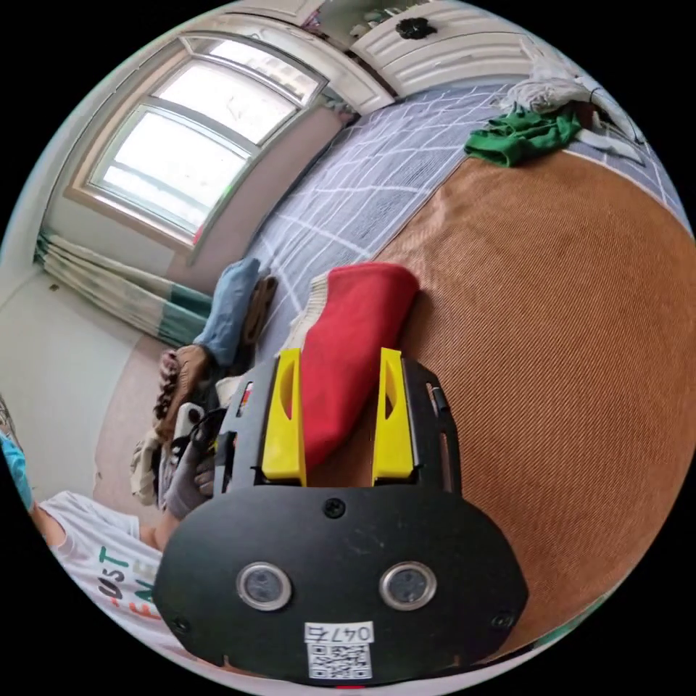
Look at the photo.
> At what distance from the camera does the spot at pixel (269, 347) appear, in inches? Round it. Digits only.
23
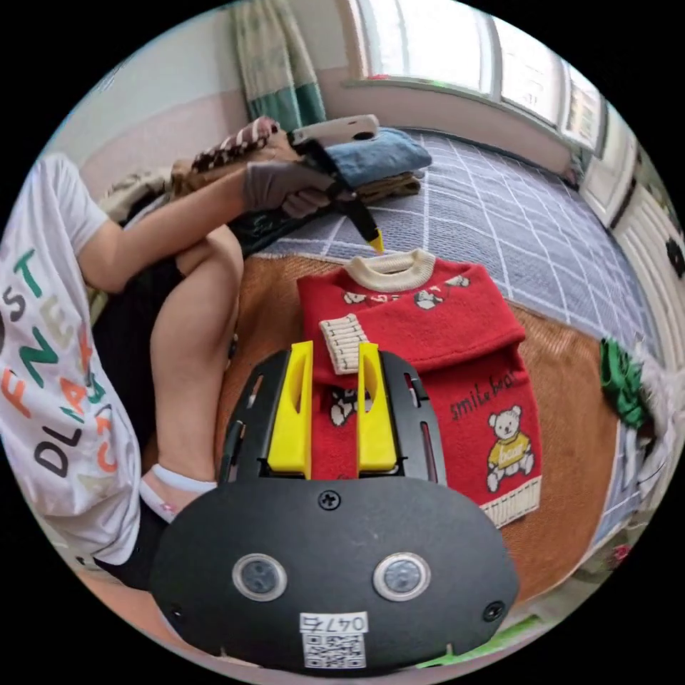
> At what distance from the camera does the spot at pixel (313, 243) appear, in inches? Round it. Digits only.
17
